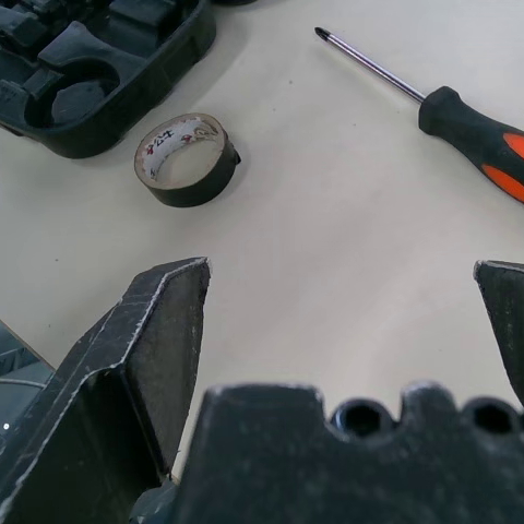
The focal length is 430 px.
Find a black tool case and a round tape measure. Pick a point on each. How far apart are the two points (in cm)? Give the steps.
Black tool case: at (67, 71), depth ≈ 26.5 cm
Round tape measure: at (186, 161), depth ≈ 24.4 cm
Difference across the image ≈ 10.1 cm
Depth difference = 26.5 - 24.4 = 2.1 cm
Distance = sqrt(difference across the image^2 + depth difference^2) = sqrt(10.1^2 + 2.1^2) = 10.3 cm
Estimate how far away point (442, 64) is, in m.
0.251
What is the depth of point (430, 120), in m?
0.224
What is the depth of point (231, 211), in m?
0.230
